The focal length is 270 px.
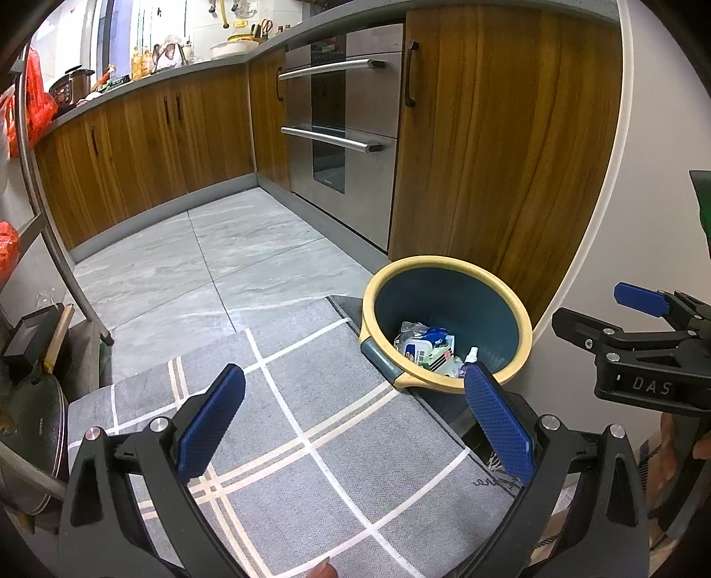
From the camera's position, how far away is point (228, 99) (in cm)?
103.3

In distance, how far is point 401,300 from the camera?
0.483 metres

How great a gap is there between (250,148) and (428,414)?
1.516 m

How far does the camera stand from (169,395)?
28.7 centimetres

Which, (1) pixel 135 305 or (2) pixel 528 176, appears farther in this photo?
(1) pixel 135 305

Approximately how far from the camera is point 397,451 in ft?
0.837

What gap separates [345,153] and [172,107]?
100.2cm

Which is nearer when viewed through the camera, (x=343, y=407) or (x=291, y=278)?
(x=343, y=407)

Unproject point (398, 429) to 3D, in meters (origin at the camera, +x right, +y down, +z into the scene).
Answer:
(0.052, 0.154, 0.275)

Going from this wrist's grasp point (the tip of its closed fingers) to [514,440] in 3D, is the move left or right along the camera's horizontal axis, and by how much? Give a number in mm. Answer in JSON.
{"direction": "right", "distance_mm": 49}

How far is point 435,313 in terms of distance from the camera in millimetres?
523

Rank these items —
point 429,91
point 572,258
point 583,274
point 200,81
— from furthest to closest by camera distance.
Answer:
point 200,81 > point 429,91 > point 572,258 > point 583,274

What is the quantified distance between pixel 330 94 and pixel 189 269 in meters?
0.760

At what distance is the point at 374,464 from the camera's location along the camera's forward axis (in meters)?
0.245

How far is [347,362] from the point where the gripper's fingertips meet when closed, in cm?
21.9

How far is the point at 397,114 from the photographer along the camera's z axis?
0.498 meters

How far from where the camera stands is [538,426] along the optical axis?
0.061m

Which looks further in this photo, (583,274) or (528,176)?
(528,176)

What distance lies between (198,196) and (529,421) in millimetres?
1594

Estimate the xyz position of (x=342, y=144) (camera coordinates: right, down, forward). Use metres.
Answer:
(-0.025, -0.373, 0.624)

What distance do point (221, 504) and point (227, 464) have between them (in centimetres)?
5.1

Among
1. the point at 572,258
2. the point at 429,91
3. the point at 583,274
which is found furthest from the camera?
the point at 429,91

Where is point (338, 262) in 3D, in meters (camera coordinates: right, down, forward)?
(-0.046, -0.098, 0.907)

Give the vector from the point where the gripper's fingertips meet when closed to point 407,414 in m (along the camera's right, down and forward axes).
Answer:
(0.064, 0.106, 0.157)

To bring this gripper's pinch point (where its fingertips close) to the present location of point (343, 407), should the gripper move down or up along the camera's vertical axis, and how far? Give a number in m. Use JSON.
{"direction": "down", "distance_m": 0.100}

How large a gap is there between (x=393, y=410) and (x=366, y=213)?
578mm

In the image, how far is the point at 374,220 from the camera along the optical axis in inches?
28.76
